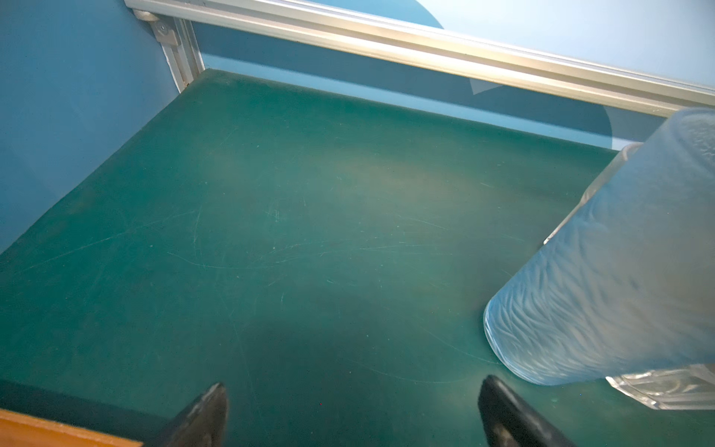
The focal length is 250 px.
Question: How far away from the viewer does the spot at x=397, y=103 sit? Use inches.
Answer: 14.3 in

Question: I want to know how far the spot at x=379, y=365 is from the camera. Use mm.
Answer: 165 mm

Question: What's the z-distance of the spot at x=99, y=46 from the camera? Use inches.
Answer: 10.0 in

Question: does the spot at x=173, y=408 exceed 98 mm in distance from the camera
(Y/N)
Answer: Y

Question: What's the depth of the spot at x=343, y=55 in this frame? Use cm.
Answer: 31.8 cm

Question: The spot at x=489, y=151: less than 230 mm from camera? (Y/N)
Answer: N

